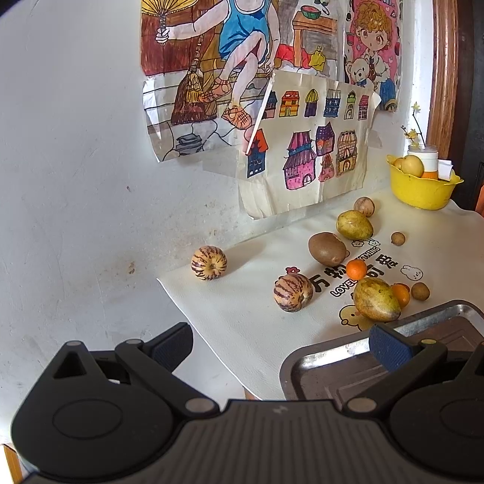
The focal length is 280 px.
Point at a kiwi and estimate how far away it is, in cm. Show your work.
Position in the image: (326, 247)
Opposite edges: (313, 235), (340, 262)
Size in pixels = √((340 − 313)² + (262 − 235)²) = 38 px
Actual size ≈ 6.1 cm
Depth = focal length × actual size ÷ size in pixels = 280 × 6.1 ÷ 38 = 44.9 cm
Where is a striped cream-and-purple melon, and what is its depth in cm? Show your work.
Position in the image: (293, 289)
Opposite edges: (277, 303), (307, 278)
Size in pixels = √((307 − 277)² + (303 − 278)²) = 39 px
Actual size ≈ 4.9 cm
Depth = focal length × actual size ÷ size in pixels = 280 × 4.9 ÷ 39 = 35.2 cm
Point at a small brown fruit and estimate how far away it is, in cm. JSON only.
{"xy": [419, 291], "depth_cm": 37.1}
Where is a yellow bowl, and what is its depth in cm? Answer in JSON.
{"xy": [426, 194], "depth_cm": 59.8}
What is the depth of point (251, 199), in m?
0.457
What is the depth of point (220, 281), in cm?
40.8
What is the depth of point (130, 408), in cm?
5.4
